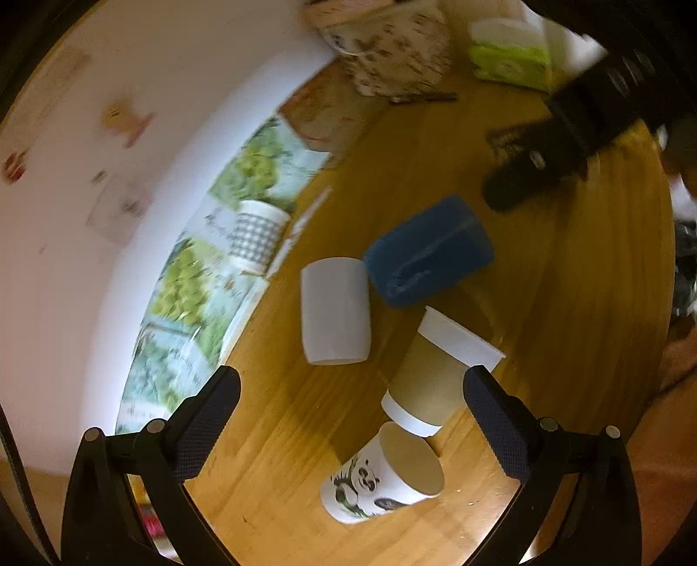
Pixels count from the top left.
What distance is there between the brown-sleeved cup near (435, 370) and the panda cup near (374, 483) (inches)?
3.5
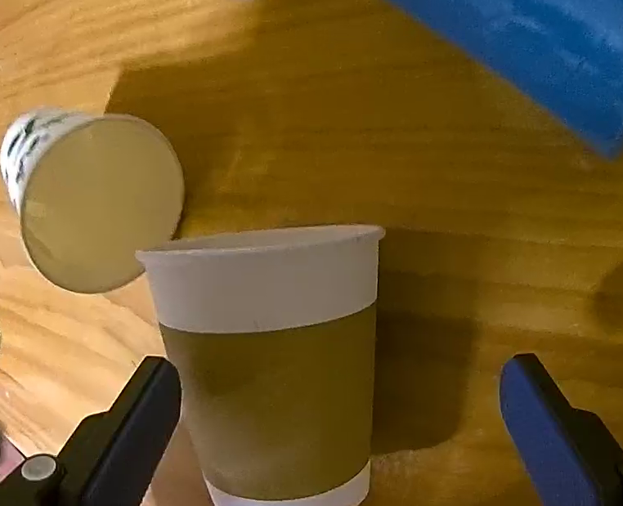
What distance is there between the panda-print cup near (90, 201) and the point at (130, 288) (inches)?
2.6
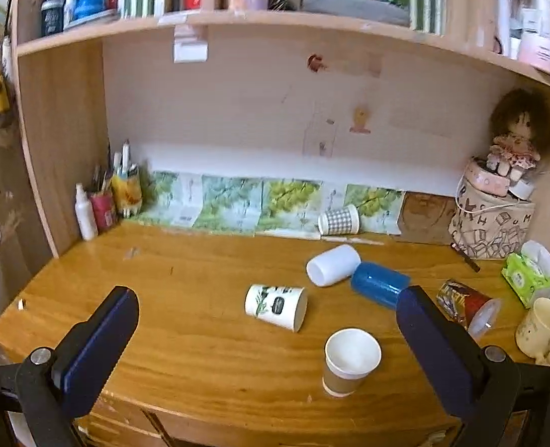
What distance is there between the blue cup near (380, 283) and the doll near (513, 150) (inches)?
17.9
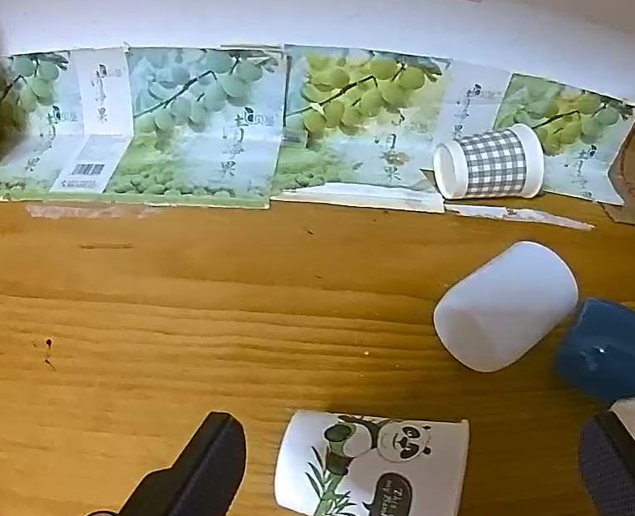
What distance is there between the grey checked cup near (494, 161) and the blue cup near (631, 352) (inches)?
8.1
